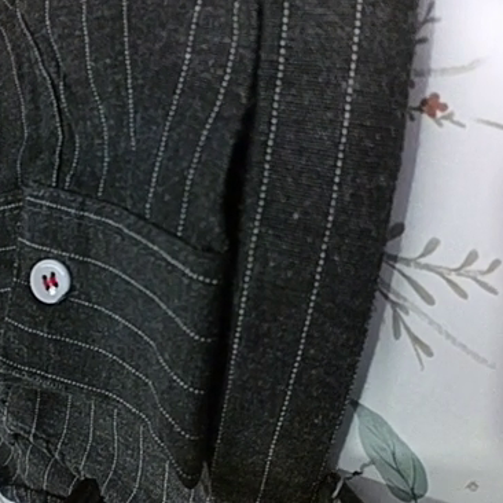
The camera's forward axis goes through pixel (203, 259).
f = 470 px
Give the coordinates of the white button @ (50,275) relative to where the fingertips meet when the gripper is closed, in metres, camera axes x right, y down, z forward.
(-0.040, -0.048, 0.022)
